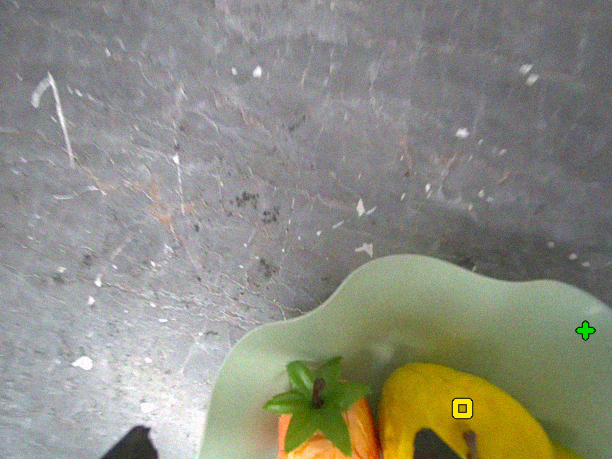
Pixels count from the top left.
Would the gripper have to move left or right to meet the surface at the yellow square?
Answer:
Right.
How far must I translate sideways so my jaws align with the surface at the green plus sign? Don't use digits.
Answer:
Right: twelve centimetres.
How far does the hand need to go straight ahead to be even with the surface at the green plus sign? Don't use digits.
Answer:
Four centimetres.
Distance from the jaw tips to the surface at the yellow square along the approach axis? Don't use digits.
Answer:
Three centimetres.
